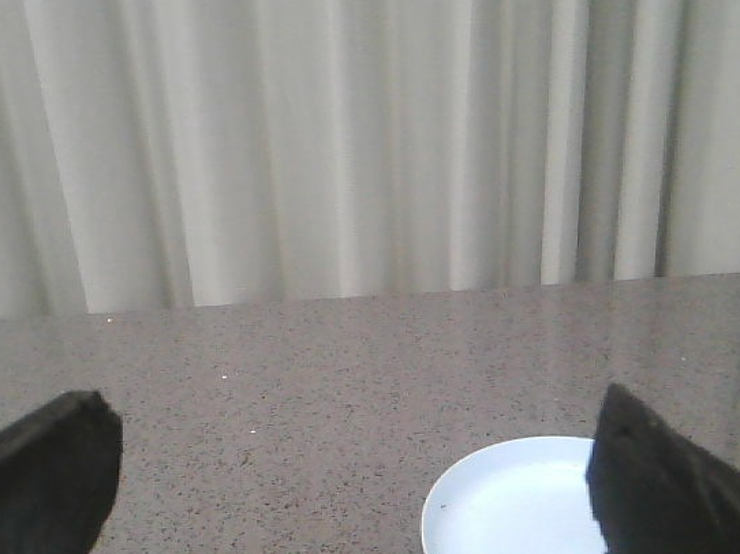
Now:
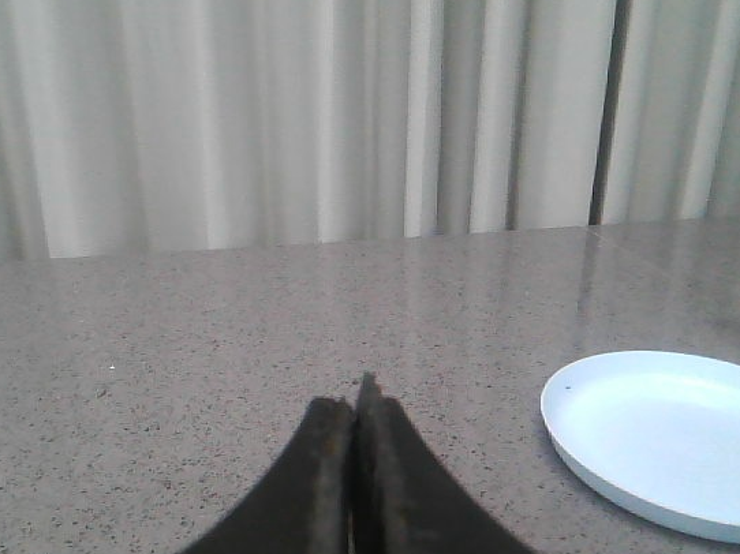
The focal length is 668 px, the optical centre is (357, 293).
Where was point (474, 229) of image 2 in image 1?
[619, 276]
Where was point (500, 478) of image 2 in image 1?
out of view
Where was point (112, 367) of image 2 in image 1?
[253, 431]
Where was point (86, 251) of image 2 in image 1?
[227, 300]
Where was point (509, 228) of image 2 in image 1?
[660, 275]
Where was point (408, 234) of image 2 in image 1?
[546, 281]
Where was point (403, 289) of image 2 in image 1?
[542, 349]
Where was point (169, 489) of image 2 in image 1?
out of view
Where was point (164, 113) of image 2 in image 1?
[301, 168]
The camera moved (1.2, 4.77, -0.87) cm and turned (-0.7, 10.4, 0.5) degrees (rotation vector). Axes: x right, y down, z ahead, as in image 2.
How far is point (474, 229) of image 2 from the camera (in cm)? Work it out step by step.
Same point in image 1: (619, 276)
Lens distortion: small
Corrected for the turn = (619, 276) rotated by (0.7, -10.4, -0.5) degrees = (487, 267)
Disparity in y = 267 − 229 = 38 px
Pixels from centre = 267 − 293 = -26 px
Depth = (focal length × move down − pixels from centre × move ahead) / disparity = (668 × 4.77 − (-26) × (-0.87)) / 38 = (3186.36 − 22.62) / 38 = 3163.74 / 38 = 83.3 cm
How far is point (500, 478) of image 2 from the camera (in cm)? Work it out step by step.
Same point in image 1: out of view, so can't triangulate
Depth by eye ≈ 39.3 cm
